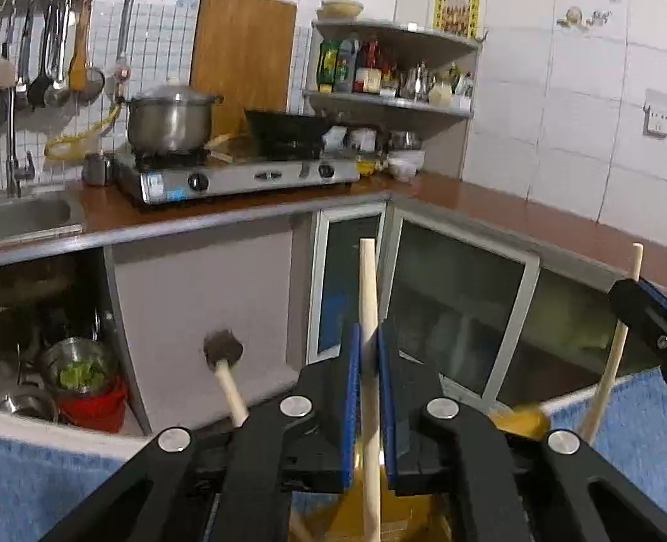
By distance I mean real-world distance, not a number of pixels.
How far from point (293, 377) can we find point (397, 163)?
3.090 ft

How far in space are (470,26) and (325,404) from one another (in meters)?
1.847

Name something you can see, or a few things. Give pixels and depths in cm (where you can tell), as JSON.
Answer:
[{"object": "pale wooden chopstick", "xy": [368, 288], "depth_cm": 12.7}, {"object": "kitchen counter", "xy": [525, 214]}, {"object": "pot", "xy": [169, 122], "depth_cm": 87.8}]

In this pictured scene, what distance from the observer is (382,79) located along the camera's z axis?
1487 millimetres

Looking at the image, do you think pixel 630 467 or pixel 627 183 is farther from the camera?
pixel 627 183

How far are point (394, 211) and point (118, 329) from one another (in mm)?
913

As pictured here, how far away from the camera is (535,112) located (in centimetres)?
133.3

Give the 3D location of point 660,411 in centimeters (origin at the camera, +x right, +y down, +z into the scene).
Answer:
(41.3, 19.6, 34.8)

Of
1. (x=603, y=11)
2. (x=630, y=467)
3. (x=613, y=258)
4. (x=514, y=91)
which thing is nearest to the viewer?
(x=630, y=467)

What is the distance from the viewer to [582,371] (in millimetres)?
951

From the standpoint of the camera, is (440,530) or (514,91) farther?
(514,91)

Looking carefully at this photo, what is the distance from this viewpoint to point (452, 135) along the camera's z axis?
64.67 inches

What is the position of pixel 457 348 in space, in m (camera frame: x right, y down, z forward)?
(0.411, 0.267, 1.253)

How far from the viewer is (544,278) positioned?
0.968 meters

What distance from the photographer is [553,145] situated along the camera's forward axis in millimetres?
1314

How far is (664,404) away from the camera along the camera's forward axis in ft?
1.168

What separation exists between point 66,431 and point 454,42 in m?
1.749

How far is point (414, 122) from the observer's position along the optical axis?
68.67 inches
